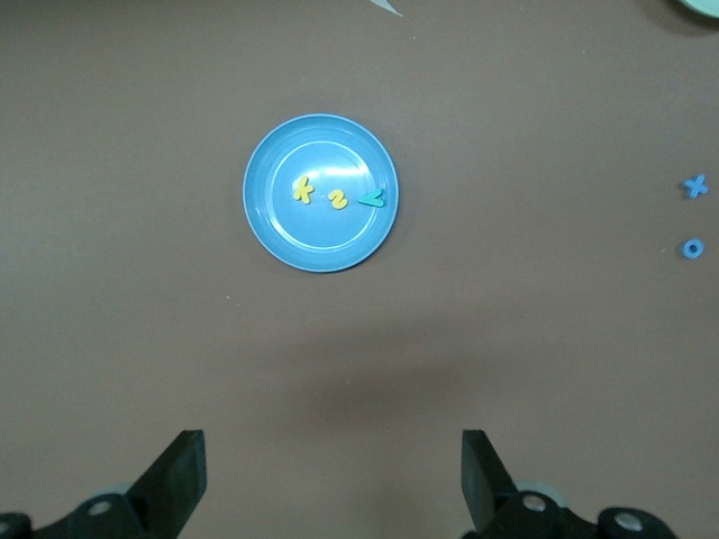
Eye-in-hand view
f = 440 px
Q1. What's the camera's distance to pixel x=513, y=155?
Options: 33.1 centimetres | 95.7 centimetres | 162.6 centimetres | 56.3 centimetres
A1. 56.3 centimetres

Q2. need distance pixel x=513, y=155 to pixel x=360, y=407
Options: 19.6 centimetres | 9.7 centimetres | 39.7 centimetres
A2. 39.7 centimetres

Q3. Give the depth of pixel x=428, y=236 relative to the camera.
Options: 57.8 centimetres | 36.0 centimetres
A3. 57.8 centimetres

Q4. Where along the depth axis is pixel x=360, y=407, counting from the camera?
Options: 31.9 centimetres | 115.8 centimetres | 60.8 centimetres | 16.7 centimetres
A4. 60.8 centimetres

